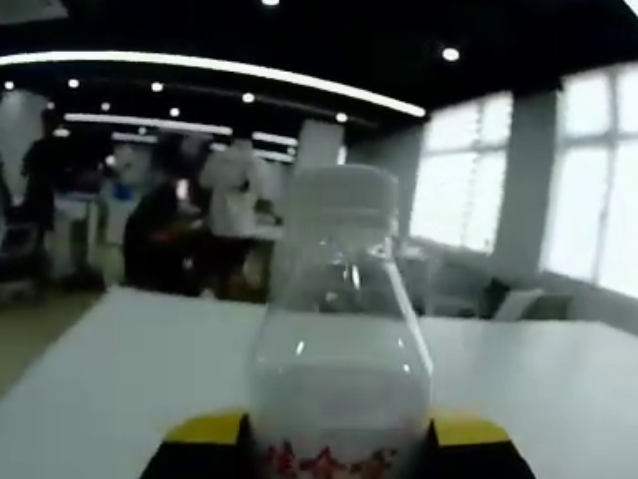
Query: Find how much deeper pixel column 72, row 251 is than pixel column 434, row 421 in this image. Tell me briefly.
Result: 9 feet farther.
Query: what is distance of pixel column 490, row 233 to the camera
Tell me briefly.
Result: 10 feet or so.
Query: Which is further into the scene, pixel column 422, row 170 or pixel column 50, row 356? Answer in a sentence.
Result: The more distant is pixel column 422, row 170.
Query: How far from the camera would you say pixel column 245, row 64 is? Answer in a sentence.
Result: It's 12 feet away.
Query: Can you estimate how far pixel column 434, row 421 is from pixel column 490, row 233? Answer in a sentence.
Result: My estimate is 11 feet.
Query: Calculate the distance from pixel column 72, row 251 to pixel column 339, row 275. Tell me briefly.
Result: About 12 feet.
